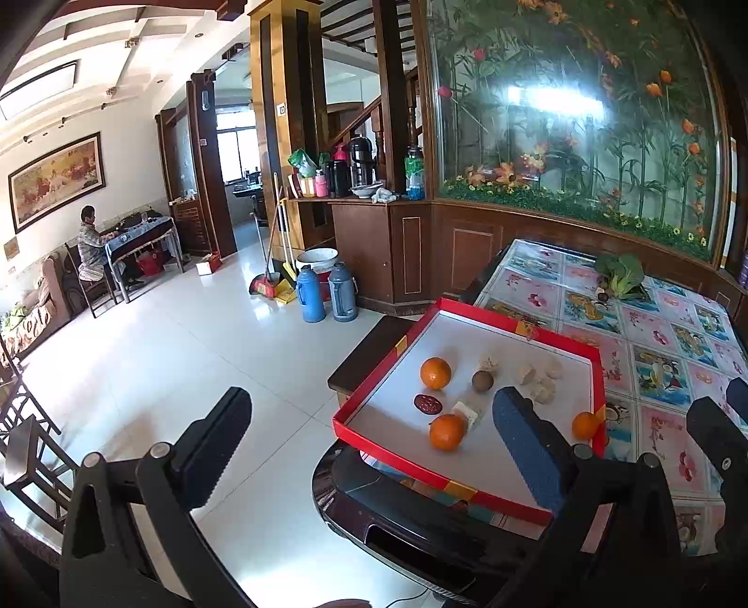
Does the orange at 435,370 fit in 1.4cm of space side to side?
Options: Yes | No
No
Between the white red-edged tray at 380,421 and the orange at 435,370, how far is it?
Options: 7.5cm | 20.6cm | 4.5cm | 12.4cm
7.5cm
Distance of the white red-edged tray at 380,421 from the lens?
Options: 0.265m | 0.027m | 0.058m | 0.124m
0.265m
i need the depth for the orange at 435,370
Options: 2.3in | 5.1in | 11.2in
11.2in
